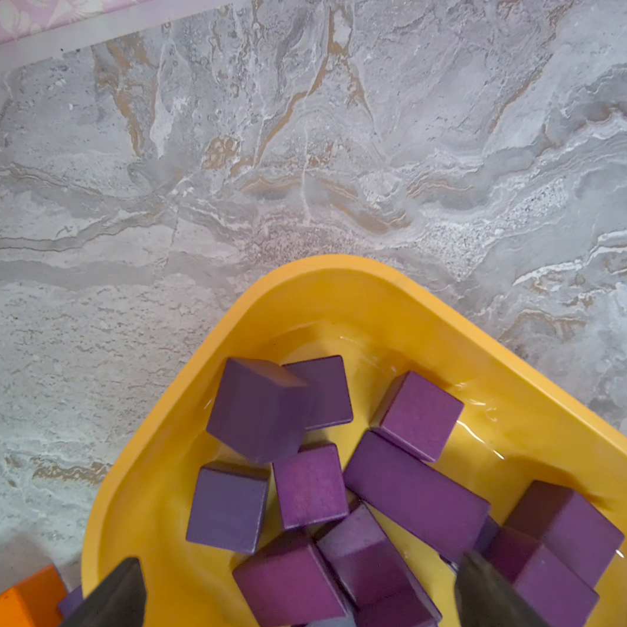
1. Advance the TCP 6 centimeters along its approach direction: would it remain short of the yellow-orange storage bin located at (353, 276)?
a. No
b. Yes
b. Yes
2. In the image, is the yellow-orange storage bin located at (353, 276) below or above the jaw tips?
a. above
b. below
a. above
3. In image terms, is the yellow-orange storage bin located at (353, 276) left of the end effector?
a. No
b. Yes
a. No
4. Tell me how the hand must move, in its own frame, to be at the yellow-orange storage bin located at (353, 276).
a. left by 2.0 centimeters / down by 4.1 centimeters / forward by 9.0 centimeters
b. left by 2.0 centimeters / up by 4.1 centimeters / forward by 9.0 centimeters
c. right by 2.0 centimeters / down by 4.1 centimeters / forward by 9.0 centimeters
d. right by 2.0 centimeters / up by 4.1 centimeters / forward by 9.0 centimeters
d. right by 2.0 centimeters / up by 4.1 centimeters / forward by 9.0 centimeters
